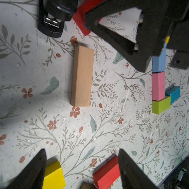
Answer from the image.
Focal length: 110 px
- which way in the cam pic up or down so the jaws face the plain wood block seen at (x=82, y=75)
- Shift up, then it points at the plain wood block seen at (x=82, y=75).
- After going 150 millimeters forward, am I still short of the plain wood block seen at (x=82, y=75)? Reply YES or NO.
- NO
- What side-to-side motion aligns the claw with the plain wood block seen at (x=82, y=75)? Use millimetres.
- 1 millimeter right, approximately.
